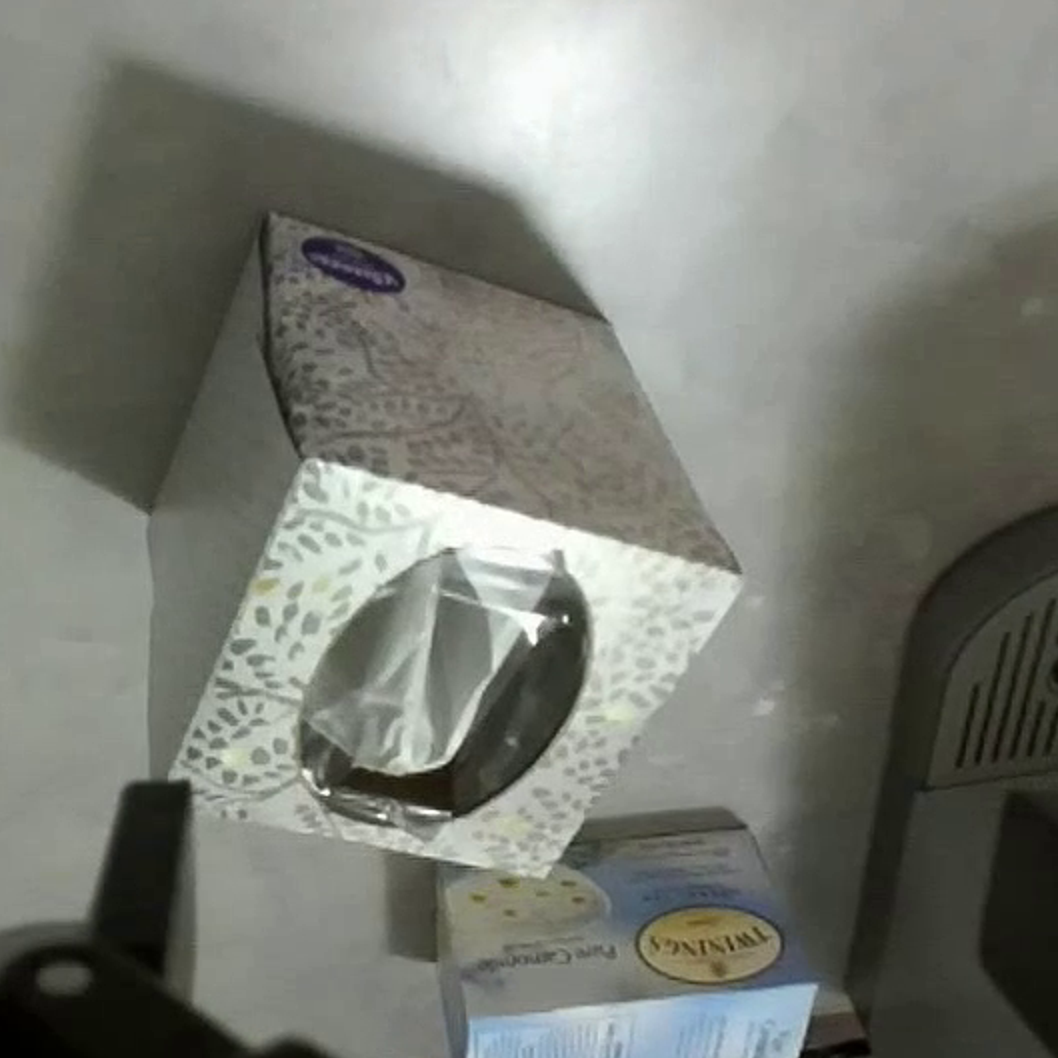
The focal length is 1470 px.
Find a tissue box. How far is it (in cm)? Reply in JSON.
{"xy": [439, 551], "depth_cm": 32.7}
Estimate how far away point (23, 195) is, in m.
0.401
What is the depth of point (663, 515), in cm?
35.0
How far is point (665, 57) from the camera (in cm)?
39.0
